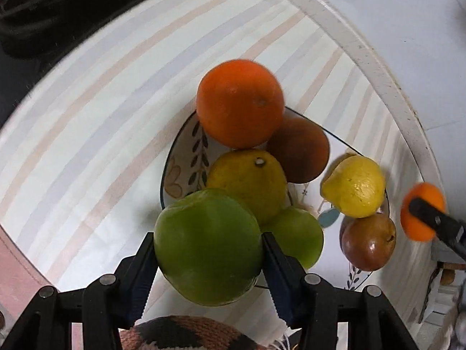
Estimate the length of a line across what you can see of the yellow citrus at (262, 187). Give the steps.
Physical size ≈ 5.9 cm
Edges: (218, 157), (286, 204)
Size in the image = sqrt((286 - 218)^2 + (204 - 157)^2) = 83 px
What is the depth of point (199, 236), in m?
0.088
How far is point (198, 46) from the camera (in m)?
0.201
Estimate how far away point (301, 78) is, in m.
0.227
